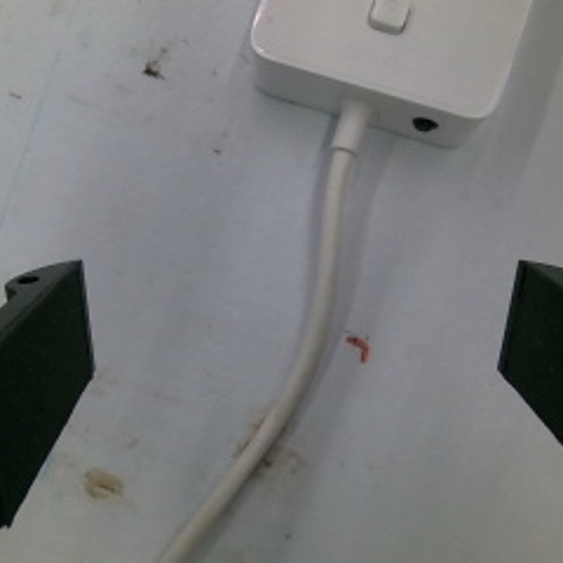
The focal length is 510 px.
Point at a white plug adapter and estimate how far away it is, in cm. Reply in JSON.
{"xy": [404, 55], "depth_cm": 16.7}
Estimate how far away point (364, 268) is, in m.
0.193
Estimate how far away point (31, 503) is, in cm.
19.9
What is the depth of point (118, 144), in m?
0.203
